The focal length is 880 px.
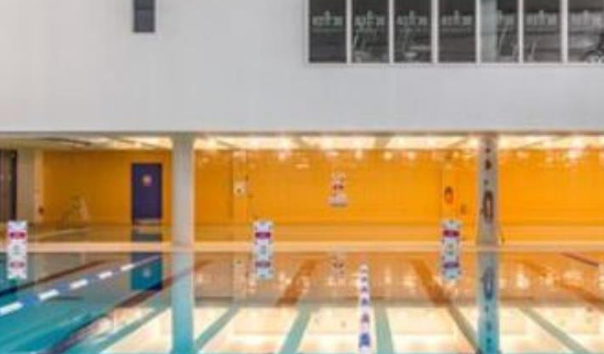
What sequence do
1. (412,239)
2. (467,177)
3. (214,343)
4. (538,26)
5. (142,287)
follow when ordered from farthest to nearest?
(467,177)
(412,239)
(538,26)
(142,287)
(214,343)

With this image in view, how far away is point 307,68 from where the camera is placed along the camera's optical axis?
16423 mm

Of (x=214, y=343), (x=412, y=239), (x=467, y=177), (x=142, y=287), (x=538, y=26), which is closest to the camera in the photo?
(x=214, y=343)

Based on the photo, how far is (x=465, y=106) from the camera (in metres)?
16.3

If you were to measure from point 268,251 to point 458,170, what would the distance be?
1050 cm

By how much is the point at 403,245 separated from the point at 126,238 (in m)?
6.56

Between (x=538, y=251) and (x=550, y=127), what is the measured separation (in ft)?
7.71

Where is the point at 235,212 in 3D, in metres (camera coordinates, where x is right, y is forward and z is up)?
(-1.89, 25.68, -1.03)

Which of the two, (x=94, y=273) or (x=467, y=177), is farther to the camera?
(x=467, y=177)

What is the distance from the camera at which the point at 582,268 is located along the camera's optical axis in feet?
43.7

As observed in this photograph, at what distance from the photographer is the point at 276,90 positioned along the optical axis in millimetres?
16482

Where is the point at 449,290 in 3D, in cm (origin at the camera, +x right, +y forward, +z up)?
(183, 1091, -140)

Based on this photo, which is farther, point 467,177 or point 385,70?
point 467,177

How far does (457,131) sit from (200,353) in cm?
1024

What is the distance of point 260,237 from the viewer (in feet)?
51.1

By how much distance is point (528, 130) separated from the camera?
16.4m

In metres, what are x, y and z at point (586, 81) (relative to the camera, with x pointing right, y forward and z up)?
(5.30, 16.05, 1.77)

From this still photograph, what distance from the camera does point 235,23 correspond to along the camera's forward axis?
16.5 m

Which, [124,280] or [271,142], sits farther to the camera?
[271,142]

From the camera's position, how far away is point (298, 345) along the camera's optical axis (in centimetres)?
752

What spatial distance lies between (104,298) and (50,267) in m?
4.02

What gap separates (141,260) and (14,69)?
15.5ft

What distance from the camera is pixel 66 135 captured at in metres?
17.5
